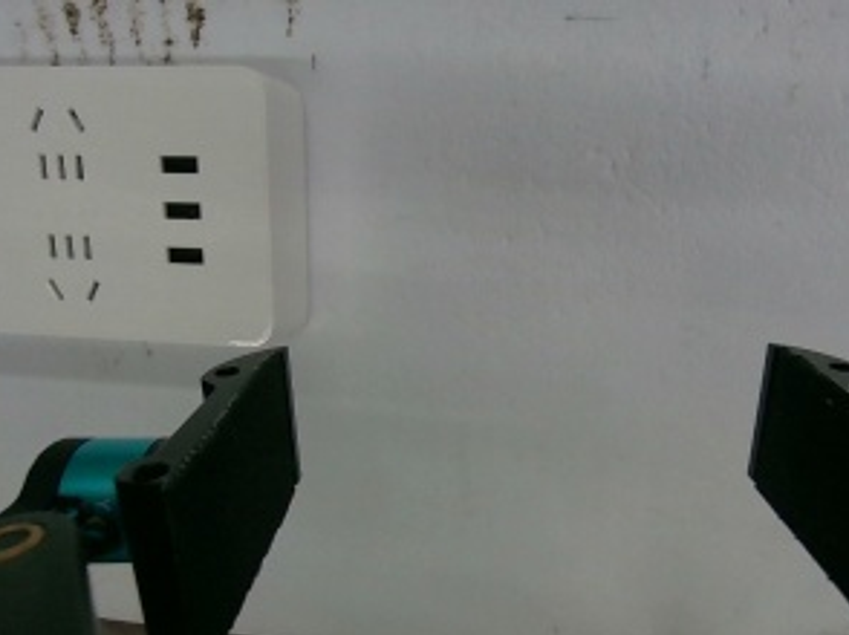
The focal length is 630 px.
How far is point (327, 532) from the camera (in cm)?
24.5
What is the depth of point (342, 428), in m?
0.23
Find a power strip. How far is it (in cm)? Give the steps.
Pixel: (79, 194)
Edge pixels: (77, 67), (77, 336)
Size in pixels = 336 − 67 = 269 px
Physical size ≈ 8.5 cm
Distance = focal length × physical size / size in pixels = 630 × 8.5 / 269 = 19.9 cm
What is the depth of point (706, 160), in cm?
19.7
